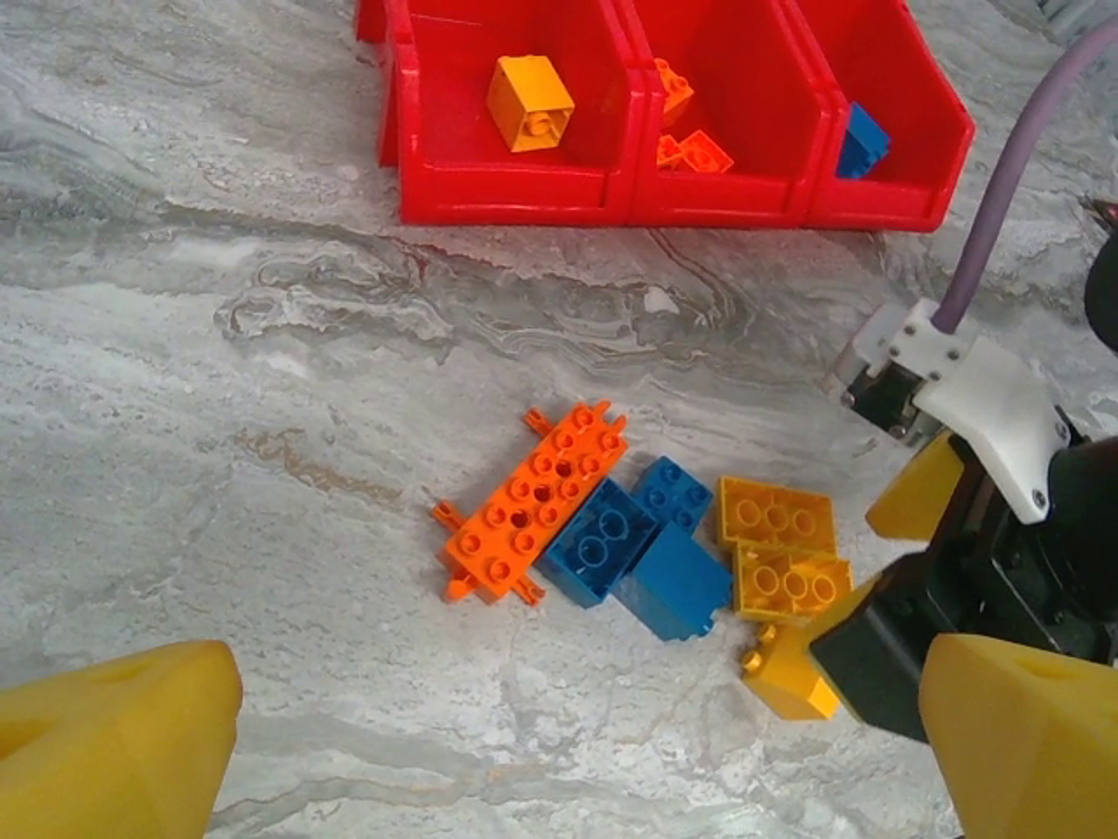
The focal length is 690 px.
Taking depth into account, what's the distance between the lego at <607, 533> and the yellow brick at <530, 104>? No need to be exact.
23 cm

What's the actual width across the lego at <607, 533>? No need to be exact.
3 cm

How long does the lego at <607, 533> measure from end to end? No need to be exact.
5 cm

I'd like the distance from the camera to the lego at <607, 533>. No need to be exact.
30 cm

